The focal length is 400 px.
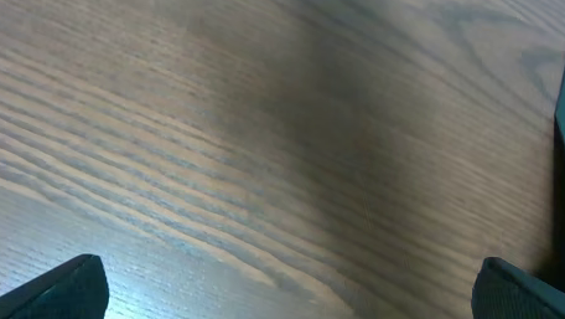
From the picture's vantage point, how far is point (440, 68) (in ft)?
1.084

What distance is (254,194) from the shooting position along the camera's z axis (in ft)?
0.934

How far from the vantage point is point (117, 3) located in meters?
0.277

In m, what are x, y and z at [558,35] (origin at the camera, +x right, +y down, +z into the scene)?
(0.258, -0.116, 0.364)

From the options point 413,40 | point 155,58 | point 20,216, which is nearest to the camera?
point 20,216

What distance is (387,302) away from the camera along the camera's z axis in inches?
11.72

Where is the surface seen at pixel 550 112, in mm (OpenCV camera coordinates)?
(239, -42, 351)

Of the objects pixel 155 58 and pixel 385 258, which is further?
pixel 385 258

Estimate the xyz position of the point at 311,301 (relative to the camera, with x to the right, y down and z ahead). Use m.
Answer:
(0.020, 0.098, 0.286)

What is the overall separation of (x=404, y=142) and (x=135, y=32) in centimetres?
21.6

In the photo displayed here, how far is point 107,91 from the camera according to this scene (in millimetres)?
270

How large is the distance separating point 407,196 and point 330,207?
0.207ft

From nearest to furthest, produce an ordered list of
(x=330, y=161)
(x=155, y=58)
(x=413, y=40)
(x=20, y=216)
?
(x=20, y=216) < (x=155, y=58) < (x=330, y=161) < (x=413, y=40)

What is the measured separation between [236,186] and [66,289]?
0.201 meters

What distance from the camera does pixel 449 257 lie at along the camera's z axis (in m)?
0.313

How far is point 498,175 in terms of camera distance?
13.05 inches

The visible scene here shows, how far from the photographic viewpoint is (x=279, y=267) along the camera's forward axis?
28.3 centimetres

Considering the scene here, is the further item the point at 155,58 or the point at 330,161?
the point at 330,161

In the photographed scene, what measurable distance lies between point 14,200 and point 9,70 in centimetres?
8.4

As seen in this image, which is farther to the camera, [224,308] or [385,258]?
[385,258]

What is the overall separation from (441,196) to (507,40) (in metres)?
0.159

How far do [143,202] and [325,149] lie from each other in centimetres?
13.3

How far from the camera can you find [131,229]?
0.867 ft
